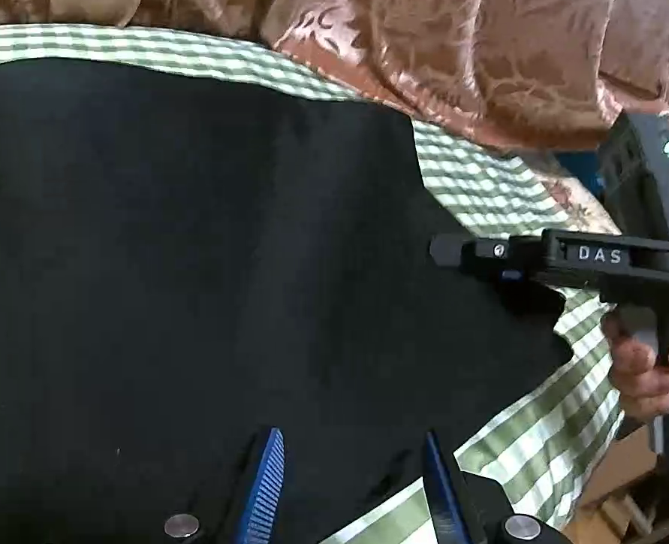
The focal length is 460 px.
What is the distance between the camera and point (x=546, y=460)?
246 mm
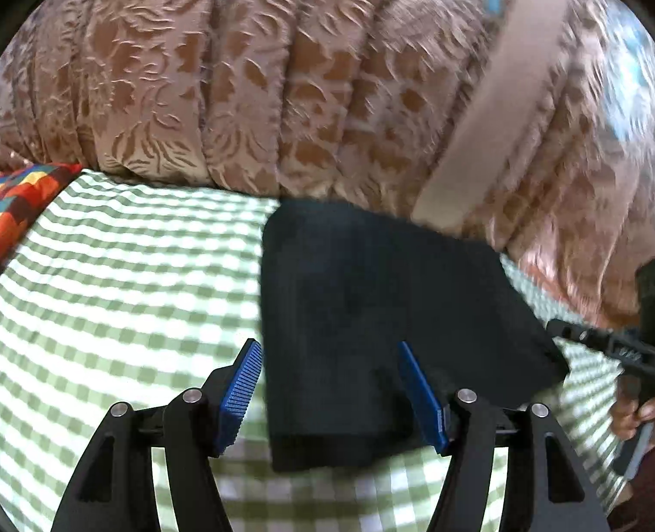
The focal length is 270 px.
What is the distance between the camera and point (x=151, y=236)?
257 mm
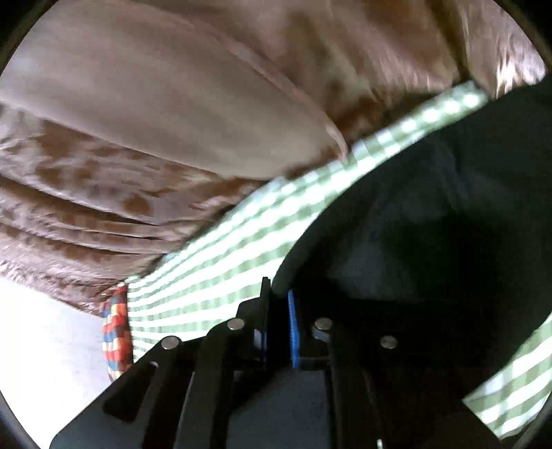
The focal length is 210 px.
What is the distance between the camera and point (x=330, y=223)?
127 mm
